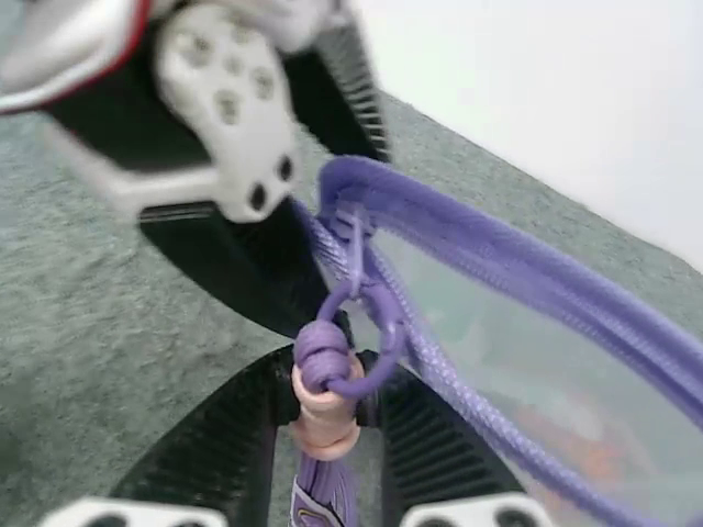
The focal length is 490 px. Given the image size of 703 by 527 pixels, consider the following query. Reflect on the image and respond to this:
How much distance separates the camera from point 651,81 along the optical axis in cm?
42.8

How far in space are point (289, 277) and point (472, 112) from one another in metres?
0.461

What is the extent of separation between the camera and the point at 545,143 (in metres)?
0.504

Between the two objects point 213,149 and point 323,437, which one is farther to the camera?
point 323,437

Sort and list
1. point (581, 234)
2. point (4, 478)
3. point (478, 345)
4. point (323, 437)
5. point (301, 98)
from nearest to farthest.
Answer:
point (323, 437) < point (301, 98) < point (4, 478) < point (478, 345) < point (581, 234)

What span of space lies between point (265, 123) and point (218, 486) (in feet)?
0.204

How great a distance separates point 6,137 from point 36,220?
94mm

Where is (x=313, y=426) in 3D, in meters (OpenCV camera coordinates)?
(-0.011, 0.035, 0.107)

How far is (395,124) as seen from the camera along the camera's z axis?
0.523 meters

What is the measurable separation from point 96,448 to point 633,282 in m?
0.430

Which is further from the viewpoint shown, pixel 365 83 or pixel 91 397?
pixel 91 397

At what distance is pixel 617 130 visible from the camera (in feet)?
1.515

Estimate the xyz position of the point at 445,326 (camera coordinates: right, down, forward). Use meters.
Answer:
(0.062, 0.047, 0.368)

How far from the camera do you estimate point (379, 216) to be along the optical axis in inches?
4.59

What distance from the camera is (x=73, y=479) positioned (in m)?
0.237

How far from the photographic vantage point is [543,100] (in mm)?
483

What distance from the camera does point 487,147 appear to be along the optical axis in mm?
537

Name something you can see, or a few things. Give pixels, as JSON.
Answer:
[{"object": "pull cord", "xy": [330, 372]}]
